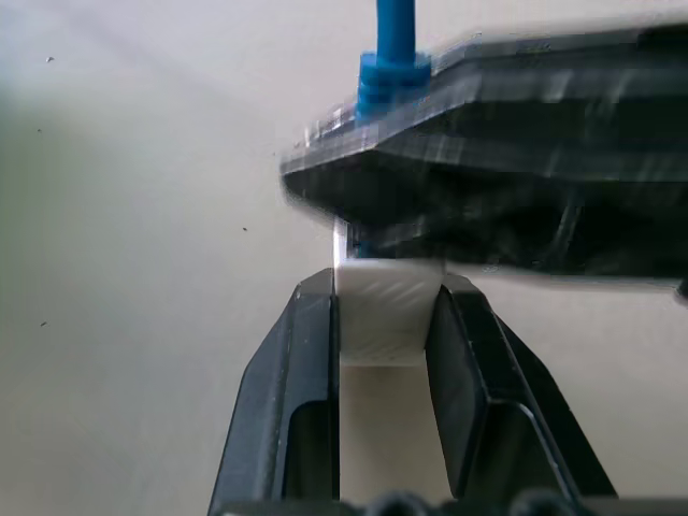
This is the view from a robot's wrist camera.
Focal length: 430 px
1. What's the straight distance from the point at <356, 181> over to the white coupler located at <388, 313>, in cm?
about 3.4 cm
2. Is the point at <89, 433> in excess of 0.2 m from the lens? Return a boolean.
false
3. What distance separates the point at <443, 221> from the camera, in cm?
about 6.0 cm
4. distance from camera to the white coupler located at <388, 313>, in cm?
about 8.5 cm
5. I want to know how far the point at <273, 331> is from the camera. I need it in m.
about 0.073 m
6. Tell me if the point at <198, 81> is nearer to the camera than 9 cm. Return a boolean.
false
